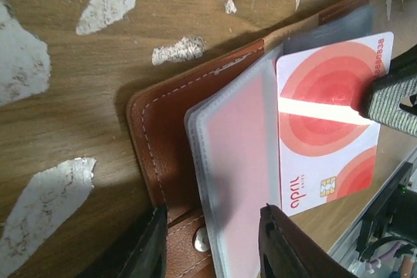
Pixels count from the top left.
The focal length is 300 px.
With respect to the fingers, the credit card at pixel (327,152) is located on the right.
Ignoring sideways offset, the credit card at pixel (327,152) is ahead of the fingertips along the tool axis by 5 centimetres.
